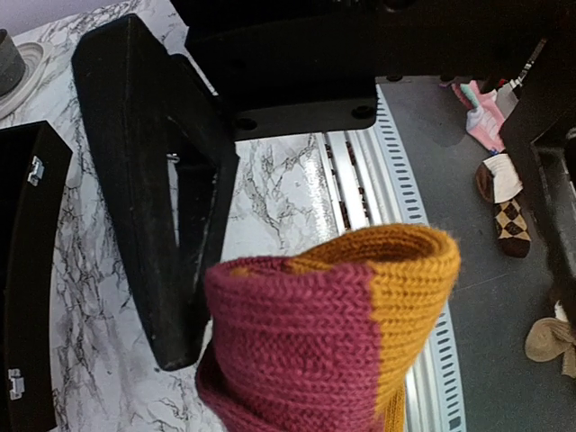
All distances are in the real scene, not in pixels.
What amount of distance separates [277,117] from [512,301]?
0.44 metres

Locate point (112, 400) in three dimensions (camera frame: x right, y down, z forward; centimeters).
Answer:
(-19.7, 19.2, 25.0)

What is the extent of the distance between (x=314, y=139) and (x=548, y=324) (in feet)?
1.48

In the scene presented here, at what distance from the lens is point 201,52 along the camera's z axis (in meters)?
0.07

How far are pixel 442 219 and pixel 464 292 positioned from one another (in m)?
0.10

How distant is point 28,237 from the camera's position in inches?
9.32

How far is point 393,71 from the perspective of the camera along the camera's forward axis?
3.15 inches

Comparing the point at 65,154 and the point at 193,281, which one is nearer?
the point at 193,281

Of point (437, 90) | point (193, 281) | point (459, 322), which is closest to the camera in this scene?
point (193, 281)

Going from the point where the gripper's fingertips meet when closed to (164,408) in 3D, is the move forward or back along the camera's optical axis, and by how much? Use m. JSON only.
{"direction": "forward", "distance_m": 0.165}

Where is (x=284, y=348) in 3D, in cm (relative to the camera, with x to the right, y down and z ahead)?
(-0.1, 1.9, 4.2)

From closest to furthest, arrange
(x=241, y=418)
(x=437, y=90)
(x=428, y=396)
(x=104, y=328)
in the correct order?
(x=241, y=418) < (x=104, y=328) < (x=428, y=396) < (x=437, y=90)

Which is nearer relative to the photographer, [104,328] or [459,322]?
[104,328]

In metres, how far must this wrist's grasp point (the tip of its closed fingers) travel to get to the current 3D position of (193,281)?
0.05

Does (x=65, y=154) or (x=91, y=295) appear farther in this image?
(x=65, y=154)

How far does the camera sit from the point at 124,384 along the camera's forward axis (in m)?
0.26

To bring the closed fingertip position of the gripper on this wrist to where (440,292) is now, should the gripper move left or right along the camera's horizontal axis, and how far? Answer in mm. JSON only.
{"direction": "right", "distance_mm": 23}

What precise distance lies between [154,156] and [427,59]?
0.08m

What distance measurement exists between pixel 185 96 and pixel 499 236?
44.9 centimetres

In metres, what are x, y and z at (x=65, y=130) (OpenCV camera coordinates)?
(-0.327, -0.131, 0.337)

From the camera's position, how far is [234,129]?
0.10 meters

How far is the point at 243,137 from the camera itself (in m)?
0.11

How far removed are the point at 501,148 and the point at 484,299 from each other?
264 mm

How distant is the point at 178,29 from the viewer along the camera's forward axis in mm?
423

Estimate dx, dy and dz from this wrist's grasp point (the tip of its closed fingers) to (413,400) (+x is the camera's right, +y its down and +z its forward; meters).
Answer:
(0.139, 0.156, 0.203)

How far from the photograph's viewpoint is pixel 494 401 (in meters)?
0.30

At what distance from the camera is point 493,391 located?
1.011 feet
